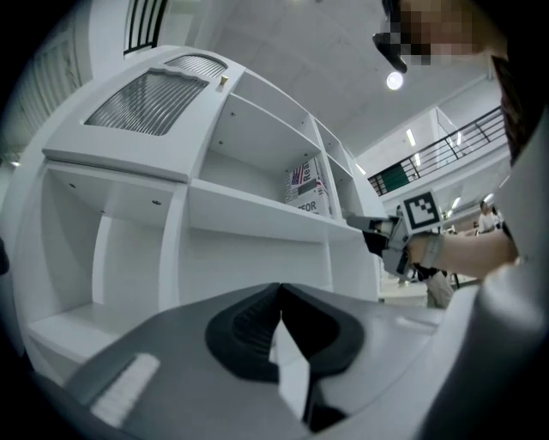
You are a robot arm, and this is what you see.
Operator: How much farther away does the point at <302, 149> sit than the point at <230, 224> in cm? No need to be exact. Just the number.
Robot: 14
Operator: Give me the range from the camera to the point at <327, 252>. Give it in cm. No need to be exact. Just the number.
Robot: 71
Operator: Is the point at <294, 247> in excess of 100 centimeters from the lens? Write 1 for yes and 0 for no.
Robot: 0
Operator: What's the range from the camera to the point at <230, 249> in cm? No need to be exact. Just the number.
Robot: 41
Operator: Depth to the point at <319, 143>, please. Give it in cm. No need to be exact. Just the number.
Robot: 49
